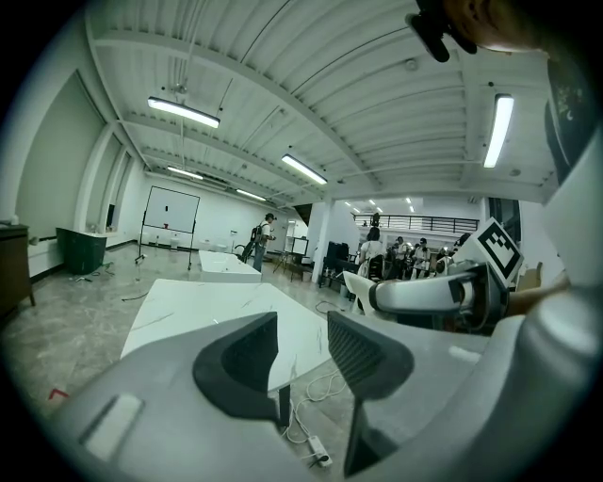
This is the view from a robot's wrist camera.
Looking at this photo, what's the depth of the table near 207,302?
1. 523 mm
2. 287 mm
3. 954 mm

1

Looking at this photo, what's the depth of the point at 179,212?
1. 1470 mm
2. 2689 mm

2

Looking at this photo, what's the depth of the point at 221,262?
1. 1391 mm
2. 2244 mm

2

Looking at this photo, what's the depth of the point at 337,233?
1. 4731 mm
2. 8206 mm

1

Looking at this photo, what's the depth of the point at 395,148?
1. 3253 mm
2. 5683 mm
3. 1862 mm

3

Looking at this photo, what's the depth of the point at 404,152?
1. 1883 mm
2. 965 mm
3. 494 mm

1

